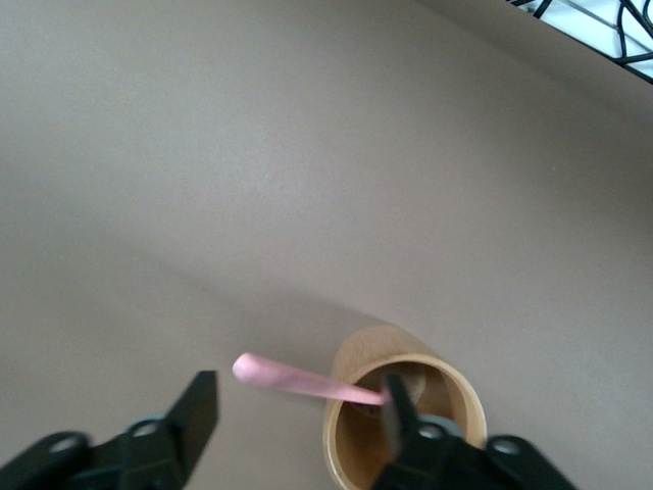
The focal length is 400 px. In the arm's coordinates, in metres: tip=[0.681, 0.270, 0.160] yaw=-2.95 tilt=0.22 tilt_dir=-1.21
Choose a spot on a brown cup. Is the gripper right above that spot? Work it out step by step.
Brown cup: pixel (358, 447)
Going straight down, the gripper lands at: (321, 339)
Error right in the picture: about 0.025 m
Error up in the picture: about -0.056 m
Picture right, in the arm's axes = (cos(yaw), sin(yaw)) = (cos(-2.95), sin(-2.95)) = (-0.982, -0.190)
Picture up, in the arm's axes = (-sin(yaw), cos(yaw)) = (0.190, -0.982)
Move = error right * picture right + error up * picture up = 0.025 * (-0.982, -0.190) + (-0.056) * (0.190, -0.982) = (-0.035, 0.050) m
Target = tip + move = (0.681, 0.270) + (-0.035, 0.050) = (0.646, 0.320) m
Length of the move = sqrt((-0.035)^2 + 0.050^2) = 0.061 m
Lined up (within 0.02 m)? 0.061 >= 0.02, so no
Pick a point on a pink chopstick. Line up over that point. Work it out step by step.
Pink chopstick: pixel (307, 381)
Going straight down, the gripper lands at: (321, 339)
Error right in the picture: about 0.002 m
Error up in the picture: about 0.007 m (measured parallel to the ground, though from here the point appears below the landing spot)
Picture right, in the arm's axes = (cos(yaw), sin(yaw)) = (cos(-2.95), sin(-2.95)) = (-0.982, -0.190)
Picture up, in the arm's axes = (-sin(yaw), cos(yaw)) = (0.190, -0.982)
Move = error right * picture right + error up * picture up = 0.002 * (-0.982, -0.190) + 0.007 * (0.190, -0.982) = (-0.001, -0.007) m
Target = tip + move = (0.681, 0.270) + (-0.001, -0.007) = (0.680, 0.263) m
Length of the move = sqrt((-0.001)^2 + (-0.007)^2) = 0.007 m
Already lined up (within 0.02 m)? 0.007 < 0.02, so yes
